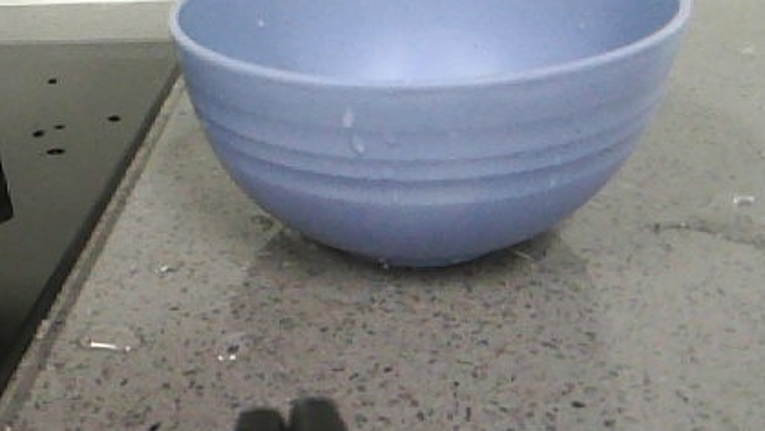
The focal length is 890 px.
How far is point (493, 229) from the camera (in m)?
0.23
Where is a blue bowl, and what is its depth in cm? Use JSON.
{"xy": [431, 103], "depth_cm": 20.2}
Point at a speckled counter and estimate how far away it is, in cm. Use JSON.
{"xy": [614, 413], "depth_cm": 21.2}
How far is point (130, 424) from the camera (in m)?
0.22
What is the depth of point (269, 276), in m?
0.27
